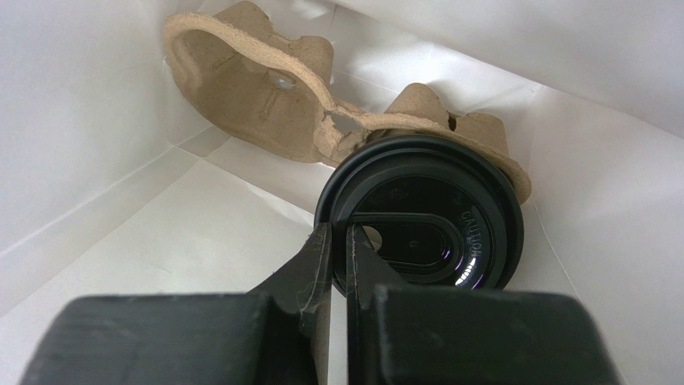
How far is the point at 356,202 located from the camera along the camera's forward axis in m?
0.14

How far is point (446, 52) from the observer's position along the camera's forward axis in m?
0.22

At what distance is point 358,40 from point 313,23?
0.102 feet

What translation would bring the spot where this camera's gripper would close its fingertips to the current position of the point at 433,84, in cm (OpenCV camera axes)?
(6.4, -8.7, 7.7)

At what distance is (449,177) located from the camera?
0.14 m

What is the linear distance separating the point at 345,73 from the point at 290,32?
0.04m

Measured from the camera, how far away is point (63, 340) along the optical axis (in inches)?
1.23

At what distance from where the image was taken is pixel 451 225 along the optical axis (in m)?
0.14

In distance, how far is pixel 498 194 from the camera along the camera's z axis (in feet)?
0.48

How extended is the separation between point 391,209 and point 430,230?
19 millimetres

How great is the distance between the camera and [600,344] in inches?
1.24

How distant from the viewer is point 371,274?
0.290 feet

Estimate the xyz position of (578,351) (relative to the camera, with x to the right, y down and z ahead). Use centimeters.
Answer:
(2.1, 1.4, 3.0)

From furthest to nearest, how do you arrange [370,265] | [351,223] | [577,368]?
[351,223] > [370,265] > [577,368]

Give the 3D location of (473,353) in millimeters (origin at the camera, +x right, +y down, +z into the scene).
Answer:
(12, 14, 30)

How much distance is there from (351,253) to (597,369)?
0.08m

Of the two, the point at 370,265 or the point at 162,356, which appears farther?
the point at 370,265

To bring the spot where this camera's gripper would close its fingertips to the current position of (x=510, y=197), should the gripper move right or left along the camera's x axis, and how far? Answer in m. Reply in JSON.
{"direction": "right", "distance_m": 0.073}

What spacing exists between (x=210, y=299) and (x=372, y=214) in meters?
0.11

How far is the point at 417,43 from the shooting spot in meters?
0.22

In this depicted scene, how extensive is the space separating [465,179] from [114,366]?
0.13 metres

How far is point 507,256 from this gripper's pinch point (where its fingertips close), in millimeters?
77

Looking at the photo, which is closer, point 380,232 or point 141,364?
point 141,364

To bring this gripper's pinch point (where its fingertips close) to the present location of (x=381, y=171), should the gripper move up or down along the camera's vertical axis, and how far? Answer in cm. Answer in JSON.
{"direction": "up", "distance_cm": 2.5}

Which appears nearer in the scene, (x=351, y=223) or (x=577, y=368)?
(x=577, y=368)

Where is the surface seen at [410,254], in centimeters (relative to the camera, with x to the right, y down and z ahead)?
(3.2, 2.8, 15.1)

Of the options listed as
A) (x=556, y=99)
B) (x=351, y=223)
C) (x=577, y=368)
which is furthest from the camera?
(x=556, y=99)
